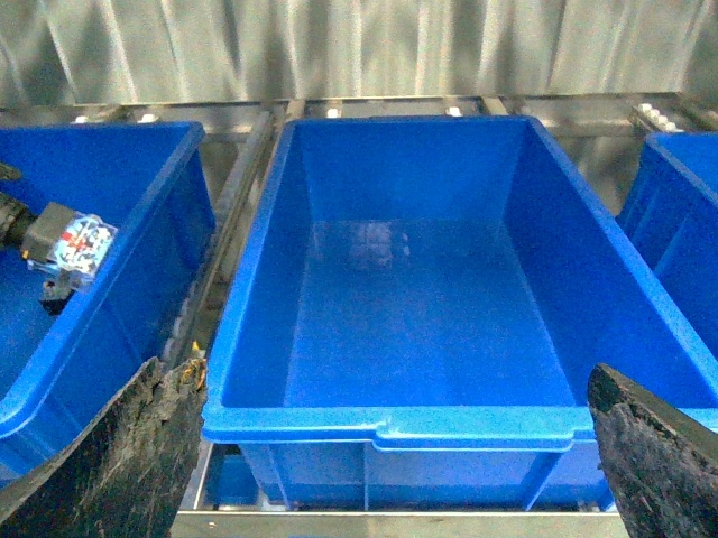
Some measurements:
Seen from the camera, pixel column 430, row 373 lies at a depth of 518 millimeters.
The estimated distance from pixel column 430, row 373 to pixel column 324, row 341 is 137 millimeters.
Of pixel column 324, row 341 and pixel column 249, row 336, nearest the camera position is pixel column 249, row 336.
The distance from the camera to pixel column 445, row 421 comes out to 277 millimeters.
Going straight from pixel column 249, row 336 to pixel column 445, row 421 covers 176 millimeters.
